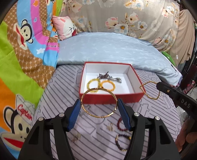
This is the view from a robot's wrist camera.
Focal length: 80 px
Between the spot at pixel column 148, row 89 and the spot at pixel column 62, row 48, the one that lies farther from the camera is the spot at pixel column 62, row 48.
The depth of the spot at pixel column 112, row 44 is 0.662 meters.
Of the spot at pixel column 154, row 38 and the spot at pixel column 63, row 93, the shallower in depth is the spot at pixel column 63, row 93.
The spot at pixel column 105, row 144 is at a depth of 0.163 meters.
